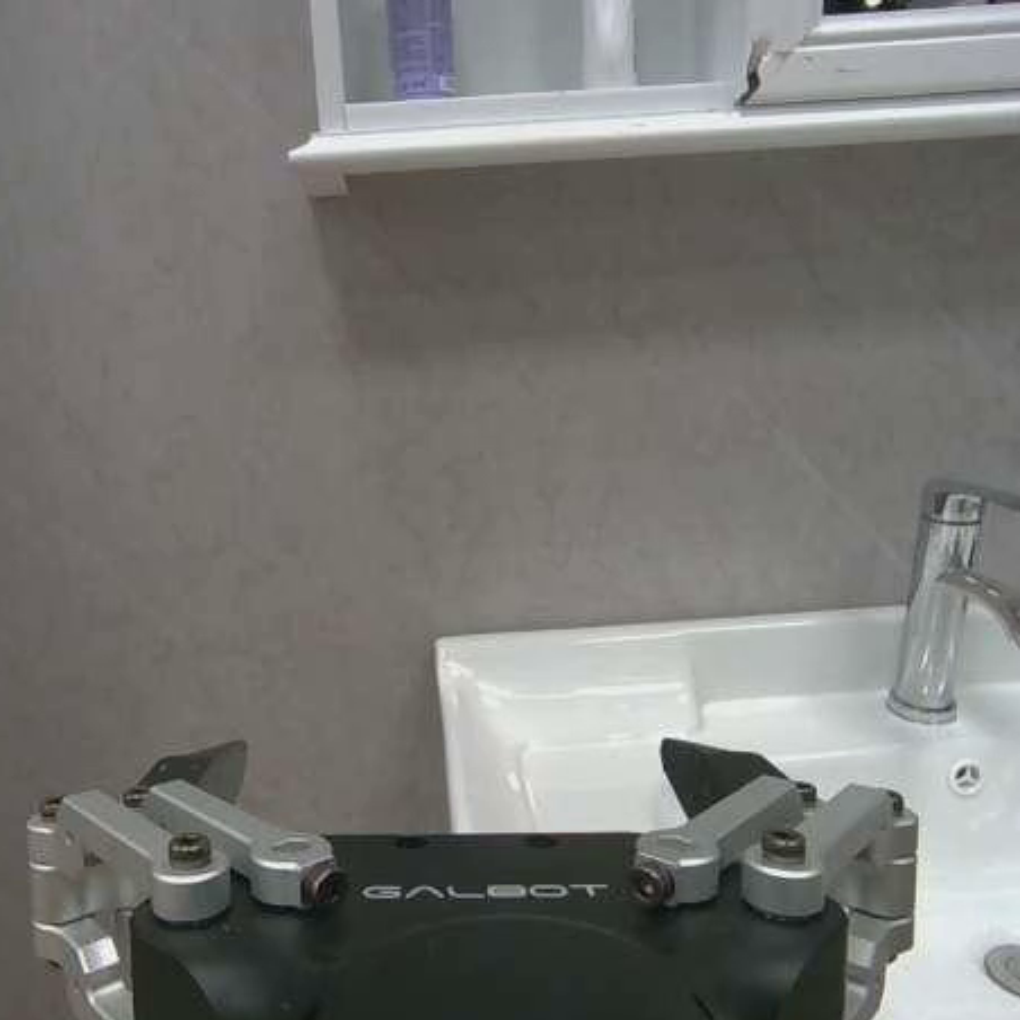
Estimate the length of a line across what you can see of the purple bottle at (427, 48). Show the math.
True size ≈ 4.1 cm
Edge pixels: (390, 51), (451, 47)
Size in the image = sqrt((451 - 390)^2 + (51 - 47)^2) = 61 px
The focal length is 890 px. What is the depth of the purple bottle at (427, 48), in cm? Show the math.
Distance from the camera = focal length * true size / size in the image = 890 * 4.1 / 61 = 59.8 cm
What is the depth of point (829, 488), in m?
0.75
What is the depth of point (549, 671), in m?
0.75
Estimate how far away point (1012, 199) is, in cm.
69.4
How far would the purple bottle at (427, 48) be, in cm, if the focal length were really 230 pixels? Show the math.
Distance from the camera = focal length * true size / size in the image = 230 * 4.1 / 61 = 15.5 cm
